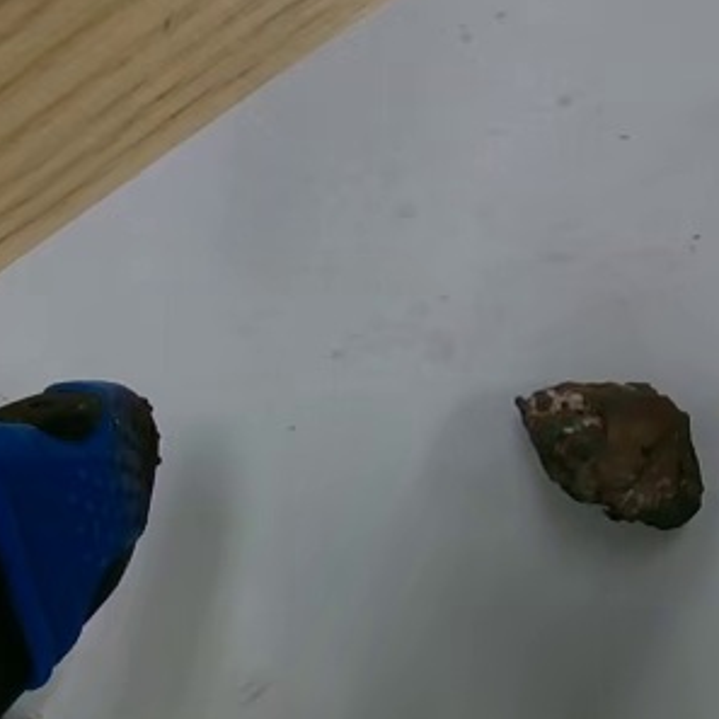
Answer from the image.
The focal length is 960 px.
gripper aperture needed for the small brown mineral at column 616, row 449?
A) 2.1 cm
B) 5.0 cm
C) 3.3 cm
A
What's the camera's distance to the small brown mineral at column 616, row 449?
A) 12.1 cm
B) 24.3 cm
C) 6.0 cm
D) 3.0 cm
A
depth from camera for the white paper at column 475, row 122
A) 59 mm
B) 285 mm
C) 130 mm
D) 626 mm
C
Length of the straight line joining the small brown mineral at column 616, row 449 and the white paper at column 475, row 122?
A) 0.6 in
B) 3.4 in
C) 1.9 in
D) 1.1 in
C
